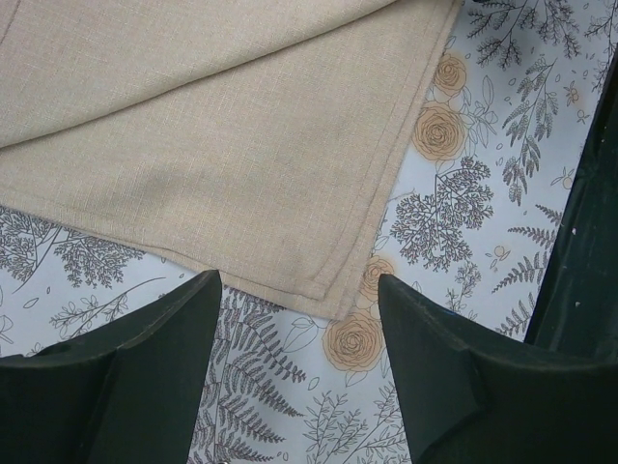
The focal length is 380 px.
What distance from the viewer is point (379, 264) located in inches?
9.43

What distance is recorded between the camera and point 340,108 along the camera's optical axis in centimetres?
23.8

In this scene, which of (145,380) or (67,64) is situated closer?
(145,380)

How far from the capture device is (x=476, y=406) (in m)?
0.066

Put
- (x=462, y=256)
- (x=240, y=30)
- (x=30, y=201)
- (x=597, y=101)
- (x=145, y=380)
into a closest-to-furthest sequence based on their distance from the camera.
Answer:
(x=145, y=380) → (x=30, y=201) → (x=240, y=30) → (x=462, y=256) → (x=597, y=101)

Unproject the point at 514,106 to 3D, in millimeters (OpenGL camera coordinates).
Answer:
(148, 89, -261)

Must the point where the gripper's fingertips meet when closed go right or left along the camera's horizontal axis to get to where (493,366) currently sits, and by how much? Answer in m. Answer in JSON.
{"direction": "right", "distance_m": 0.033}

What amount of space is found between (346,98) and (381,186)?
60mm

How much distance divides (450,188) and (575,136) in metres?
0.107

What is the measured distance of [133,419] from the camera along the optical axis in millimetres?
75

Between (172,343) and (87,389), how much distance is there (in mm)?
38

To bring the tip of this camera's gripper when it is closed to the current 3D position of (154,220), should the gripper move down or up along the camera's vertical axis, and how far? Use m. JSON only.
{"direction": "up", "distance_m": 0.026}

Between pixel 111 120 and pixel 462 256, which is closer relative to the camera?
pixel 111 120

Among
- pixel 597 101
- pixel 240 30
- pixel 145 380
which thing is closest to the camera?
pixel 145 380

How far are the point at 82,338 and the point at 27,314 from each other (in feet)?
0.542

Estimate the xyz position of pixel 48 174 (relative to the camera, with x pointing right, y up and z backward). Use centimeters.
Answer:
(-14.2, 3.4, -21.1)

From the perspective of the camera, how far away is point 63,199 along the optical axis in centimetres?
21.2

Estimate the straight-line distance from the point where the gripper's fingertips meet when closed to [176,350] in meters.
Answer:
0.060

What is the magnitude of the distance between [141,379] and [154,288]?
14.9cm

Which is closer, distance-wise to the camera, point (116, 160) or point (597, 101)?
point (116, 160)

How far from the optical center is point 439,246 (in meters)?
0.247

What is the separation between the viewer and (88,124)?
8.59 inches

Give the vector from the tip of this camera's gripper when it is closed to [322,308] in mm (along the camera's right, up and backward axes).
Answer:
(14, -27, -83)

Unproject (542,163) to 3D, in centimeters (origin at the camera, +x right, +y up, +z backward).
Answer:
(16.9, 5.0, -26.2)

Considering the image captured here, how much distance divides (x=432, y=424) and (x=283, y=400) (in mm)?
156

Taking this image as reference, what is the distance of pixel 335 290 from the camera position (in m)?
0.232

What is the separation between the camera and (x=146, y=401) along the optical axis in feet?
0.266
